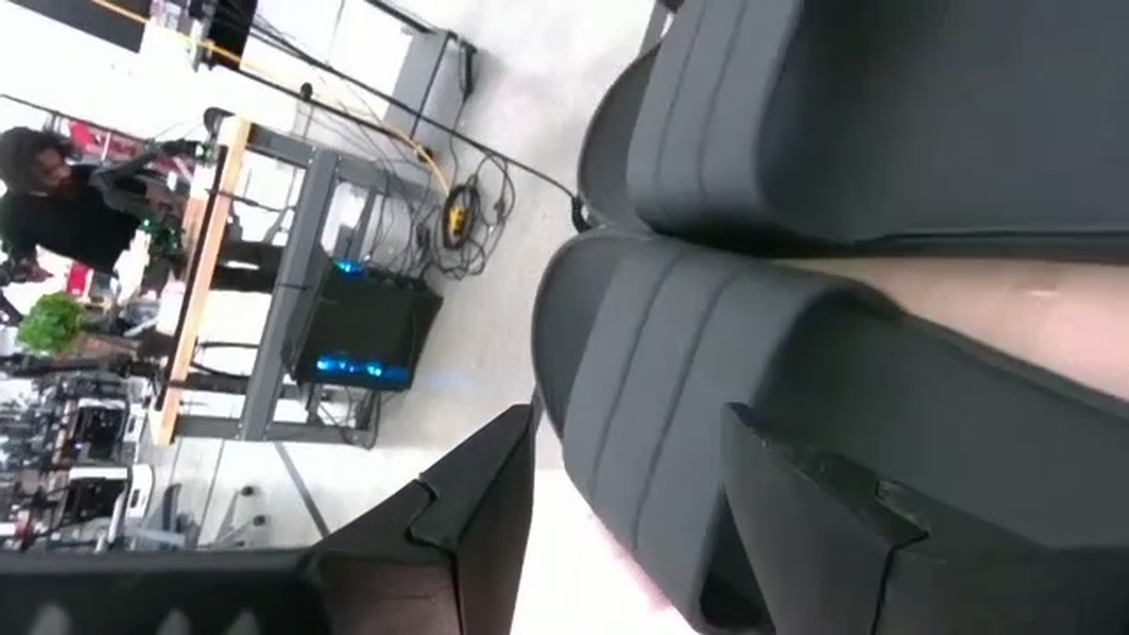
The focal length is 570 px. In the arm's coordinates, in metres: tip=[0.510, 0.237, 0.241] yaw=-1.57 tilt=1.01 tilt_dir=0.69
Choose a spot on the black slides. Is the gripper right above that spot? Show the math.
Black slides: pixel (653, 373)
Spot straight below the gripper: (764, 451)
Error right in the picture ~ -0.017 m
Error up in the picture ~ 0.020 m
Picture right, in the arm's axes = (cos(yaw), sin(yaw)) = (cos(-1.57), sin(-1.57)) = (0.001, -1.000)
Picture up, in the arm's axes = (-sin(yaw), cos(yaw)) = (1.000, 0.001)
Move = error right * picture right + error up * picture up = -0.017 * (0.001, -1.000) + 0.020 * (1.000, 0.001) = (0.020, 0.017) m
New position = tip + move = (0.510, 0.237) + (0.020, 0.017) = (0.530, 0.254) m
Length of the move = sqrt(0.020**2 + 0.017**2) = 0.026 m
Lined up (within 0.02 m)? 0.026 >= 0.02, so no
